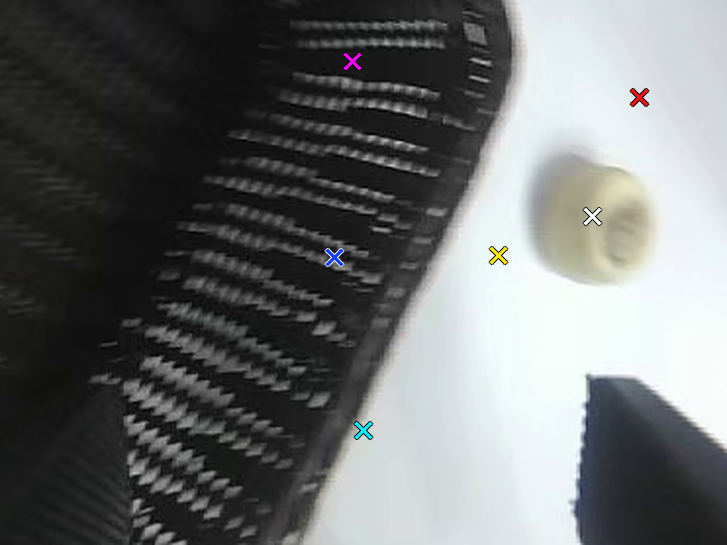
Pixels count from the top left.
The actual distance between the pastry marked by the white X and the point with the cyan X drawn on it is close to sixteen centimetres.
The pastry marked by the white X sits fifty-two centimetres from the camera.
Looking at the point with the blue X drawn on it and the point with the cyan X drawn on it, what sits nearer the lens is the point with the blue X drawn on it.
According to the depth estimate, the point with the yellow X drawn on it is fifty-two centimetres from the camera.
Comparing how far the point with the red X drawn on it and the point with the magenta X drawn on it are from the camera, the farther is the point with the red X drawn on it.
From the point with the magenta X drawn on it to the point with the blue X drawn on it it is eight centimetres.
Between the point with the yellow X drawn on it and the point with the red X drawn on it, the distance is fourteen centimetres.
